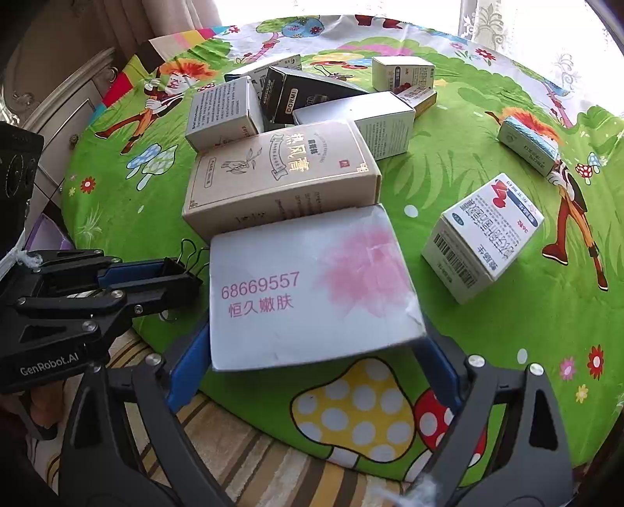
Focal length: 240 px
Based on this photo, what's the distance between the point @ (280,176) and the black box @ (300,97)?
8.0 centimetres
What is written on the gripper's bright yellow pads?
The pads are blue, with no visible writing.
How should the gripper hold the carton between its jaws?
Squeeze it gently by its sides so the thin cardboard doesn't get crushed.
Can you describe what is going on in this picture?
A black gripper with blue pads is holding a white carton with pink printing. Behind it, several small cartons are piled up and a couple more lie apart on a bright green cloth. The cloth is decorated with cartoon figures, flowers and spotted mushrooms.
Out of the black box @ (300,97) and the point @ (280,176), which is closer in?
The point @ (280,176)
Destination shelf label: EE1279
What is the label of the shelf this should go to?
EE1279
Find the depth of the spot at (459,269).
10.0 centimetres
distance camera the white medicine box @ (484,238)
9.1 centimetres
